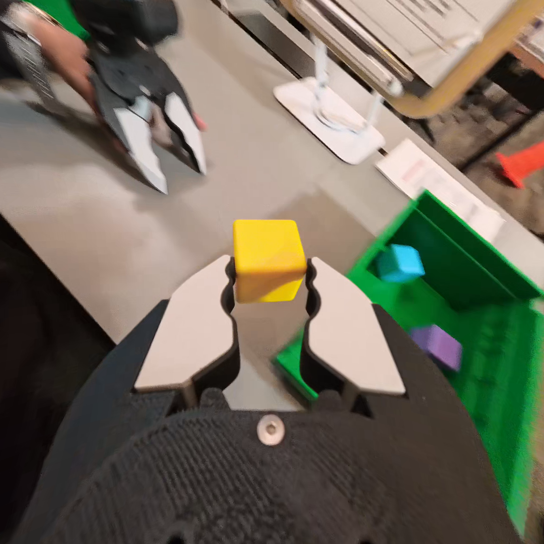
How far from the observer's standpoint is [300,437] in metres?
0.049

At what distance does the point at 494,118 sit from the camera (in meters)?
2.794

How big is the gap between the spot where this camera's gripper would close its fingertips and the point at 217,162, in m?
0.280

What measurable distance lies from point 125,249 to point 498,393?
0.440 meters

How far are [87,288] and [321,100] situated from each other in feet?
1.827

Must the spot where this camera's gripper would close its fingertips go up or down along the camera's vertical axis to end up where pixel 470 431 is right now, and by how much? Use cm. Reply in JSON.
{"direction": "down", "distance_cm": 4.5}

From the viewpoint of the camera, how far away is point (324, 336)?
0.079 m

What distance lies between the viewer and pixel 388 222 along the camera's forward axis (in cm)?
41.7

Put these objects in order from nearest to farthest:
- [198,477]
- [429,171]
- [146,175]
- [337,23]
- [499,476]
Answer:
1. [198,477]
2. [499,476]
3. [146,175]
4. [337,23]
5. [429,171]

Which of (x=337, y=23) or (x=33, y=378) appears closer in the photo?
(x=33, y=378)

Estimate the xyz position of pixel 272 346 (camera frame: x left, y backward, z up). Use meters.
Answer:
(-0.001, -0.271, -0.089)

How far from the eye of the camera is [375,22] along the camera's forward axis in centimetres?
30.5

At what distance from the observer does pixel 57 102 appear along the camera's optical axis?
280 mm

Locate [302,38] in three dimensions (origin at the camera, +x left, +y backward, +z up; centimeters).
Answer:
(-8.2, -60.7, 62.2)

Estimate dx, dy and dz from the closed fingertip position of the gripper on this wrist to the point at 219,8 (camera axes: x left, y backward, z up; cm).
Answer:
(12.6, -40.5, 62.8)

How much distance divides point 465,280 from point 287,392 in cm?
30.9

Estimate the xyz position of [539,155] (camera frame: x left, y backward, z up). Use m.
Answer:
(-2.340, -1.998, 1.021)

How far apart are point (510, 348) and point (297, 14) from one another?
1.826 feet

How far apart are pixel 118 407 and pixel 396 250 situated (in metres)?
0.354

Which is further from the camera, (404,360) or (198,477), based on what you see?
(404,360)

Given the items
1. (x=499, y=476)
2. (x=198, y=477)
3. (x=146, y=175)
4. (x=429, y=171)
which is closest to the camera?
(x=198, y=477)

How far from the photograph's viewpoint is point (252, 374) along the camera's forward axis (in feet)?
0.827

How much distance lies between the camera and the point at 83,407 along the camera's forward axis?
57mm

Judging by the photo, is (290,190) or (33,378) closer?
(33,378)

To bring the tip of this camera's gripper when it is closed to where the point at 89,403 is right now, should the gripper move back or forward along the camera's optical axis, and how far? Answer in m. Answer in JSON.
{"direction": "back", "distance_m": 0.088}

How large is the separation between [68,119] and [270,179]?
28.7 centimetres

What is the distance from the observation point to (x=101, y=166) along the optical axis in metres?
0.297
